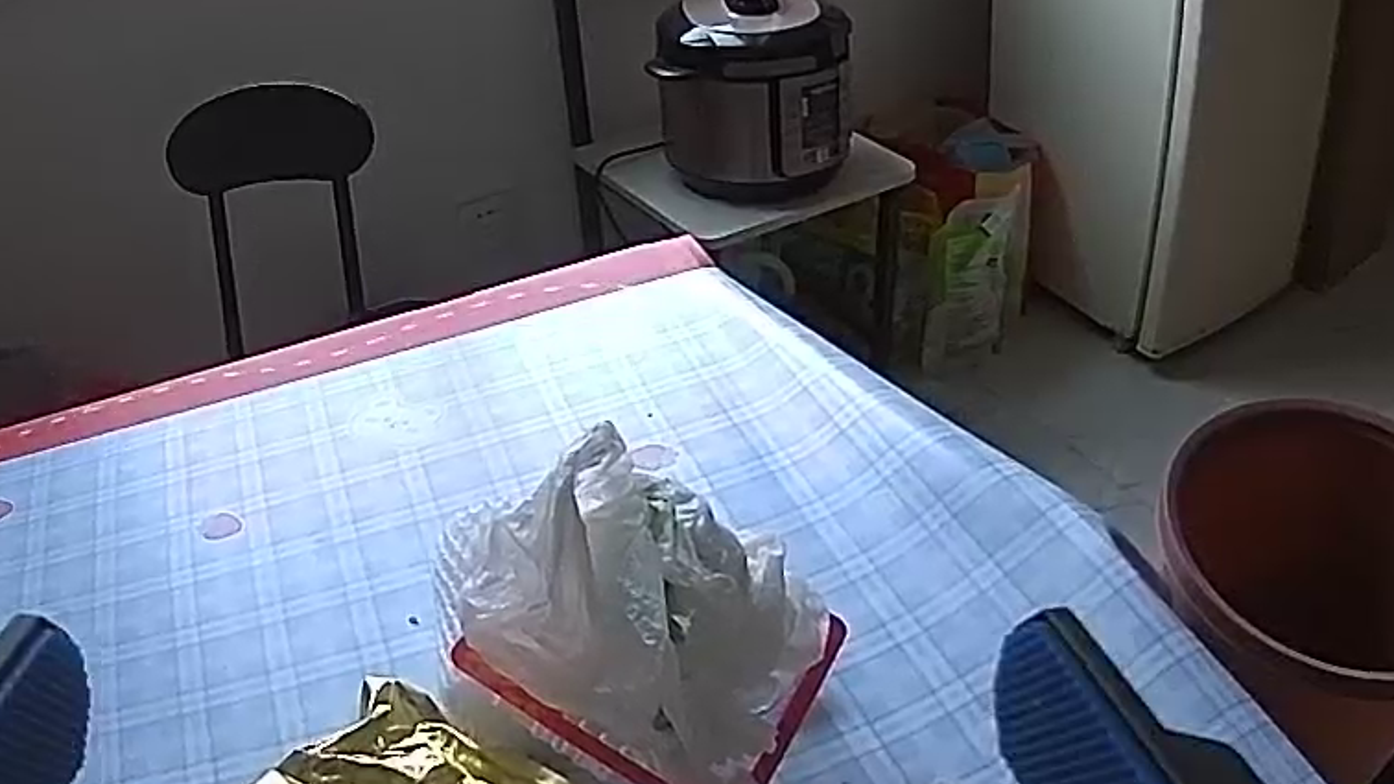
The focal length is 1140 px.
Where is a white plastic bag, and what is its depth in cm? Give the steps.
Location: (672, 631)
Edges: (565, 711), (708, 507)
Size in pixels = sqrt((708 - 565)^2 + (711 - 507)^2) = 249 px
Real size: about 9.8 cm
Depth = focal length * real size / size in pixels = 1140 * 9.8 / 249 = 44.9 cm
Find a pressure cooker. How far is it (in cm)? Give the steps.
Location: (753, 65)
Edges: (659, 87), (847, 83)
Size in pixels = sqrt((847 - 659)^2 + (87 - 83)^2) = 188 px
Real size: about 25.5 cm
Depth = focal length * real size / size in pixels = 1140 * 25.5 / 188 = 154.6 cm
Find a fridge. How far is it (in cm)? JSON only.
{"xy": [1164, 41], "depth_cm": 152.5}
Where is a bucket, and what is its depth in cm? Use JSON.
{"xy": [1337, 558], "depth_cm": 67.2}
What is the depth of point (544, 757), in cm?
49.5
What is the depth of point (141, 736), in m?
0.54
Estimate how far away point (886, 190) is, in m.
1.57
